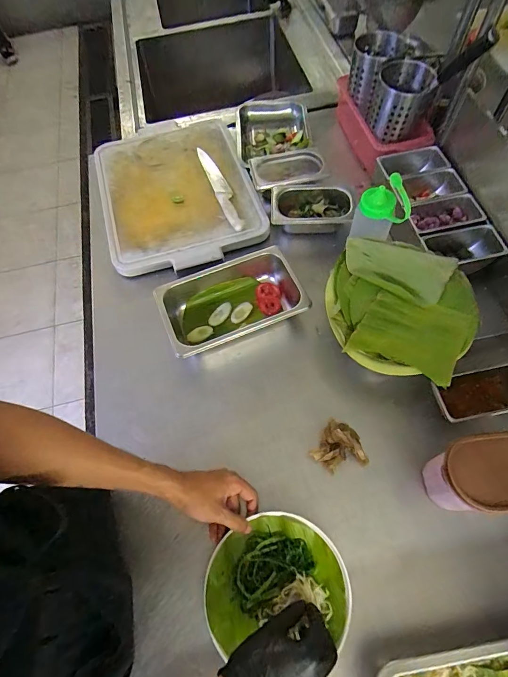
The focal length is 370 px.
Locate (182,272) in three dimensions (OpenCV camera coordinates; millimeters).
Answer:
(-146, -134, 753)

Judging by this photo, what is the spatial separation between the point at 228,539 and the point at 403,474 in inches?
11.25

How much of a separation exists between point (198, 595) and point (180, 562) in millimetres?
49

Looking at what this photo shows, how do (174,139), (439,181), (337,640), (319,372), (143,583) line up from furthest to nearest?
(174,139)
(439,181)
(319,372)
(143,583)
(337,640)

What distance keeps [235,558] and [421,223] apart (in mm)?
685

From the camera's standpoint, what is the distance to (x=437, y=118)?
76.4 cm

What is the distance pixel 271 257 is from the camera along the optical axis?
2.391ft

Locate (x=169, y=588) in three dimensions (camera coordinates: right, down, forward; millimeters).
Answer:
(-121, 360, 531)

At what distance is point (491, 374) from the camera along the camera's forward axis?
0.583 m

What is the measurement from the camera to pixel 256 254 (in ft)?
2.369

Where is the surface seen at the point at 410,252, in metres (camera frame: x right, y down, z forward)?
(0.268, -0.147, 0.633)

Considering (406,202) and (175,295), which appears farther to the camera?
(175,295)

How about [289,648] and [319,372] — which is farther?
[319,372]

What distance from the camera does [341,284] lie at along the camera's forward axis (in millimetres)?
622

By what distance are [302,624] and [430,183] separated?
823mm

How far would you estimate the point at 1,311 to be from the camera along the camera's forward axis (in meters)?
1.871

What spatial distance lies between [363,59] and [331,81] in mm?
205

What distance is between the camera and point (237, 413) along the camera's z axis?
25.60 inches

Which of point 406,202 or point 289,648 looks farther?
point 406,202

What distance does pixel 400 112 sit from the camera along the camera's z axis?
756mm

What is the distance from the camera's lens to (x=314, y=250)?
0.835 m

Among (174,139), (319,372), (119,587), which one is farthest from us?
(174,139)

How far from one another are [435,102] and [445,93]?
22 mm
